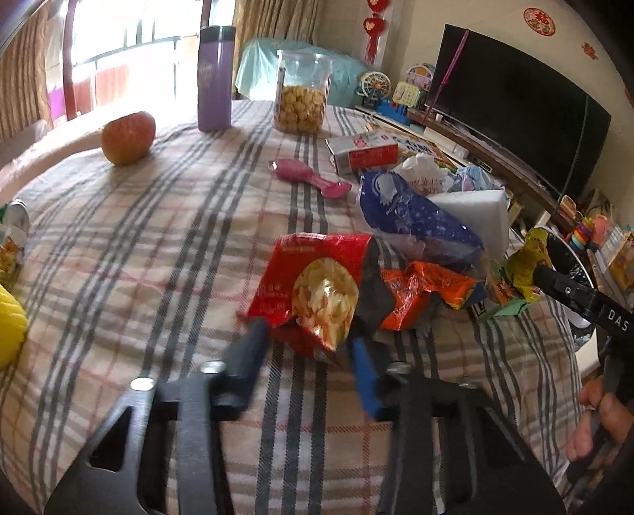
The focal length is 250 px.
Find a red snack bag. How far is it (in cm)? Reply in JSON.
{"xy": [313, 277], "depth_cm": 12.2}
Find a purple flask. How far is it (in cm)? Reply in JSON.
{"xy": [215, 75], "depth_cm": 29.1}
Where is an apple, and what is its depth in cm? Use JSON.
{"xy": [128, 137], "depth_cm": 24.2}
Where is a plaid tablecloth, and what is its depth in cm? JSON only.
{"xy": [167, 254], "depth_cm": 16.5}
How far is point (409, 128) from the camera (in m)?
1.355
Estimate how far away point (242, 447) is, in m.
0.094
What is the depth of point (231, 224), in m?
0.190
